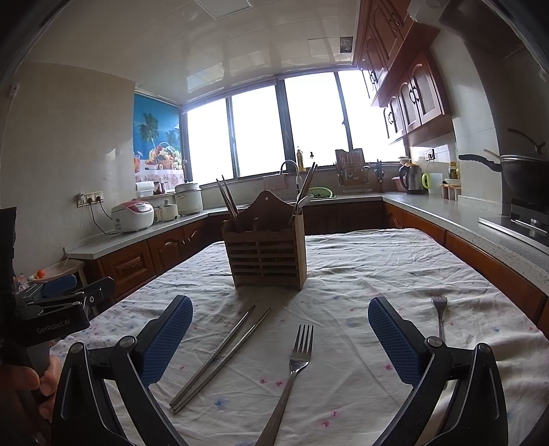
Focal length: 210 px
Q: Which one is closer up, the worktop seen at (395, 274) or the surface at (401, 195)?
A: It's the worktop seen at (395, 274).
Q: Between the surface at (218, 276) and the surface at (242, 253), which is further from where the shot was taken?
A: Looks like the surface at (218, 276).
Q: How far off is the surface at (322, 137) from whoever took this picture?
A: Somewhere near 209.0 cm.
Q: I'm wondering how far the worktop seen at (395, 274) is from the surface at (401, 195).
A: Looks like 123.0 cm.
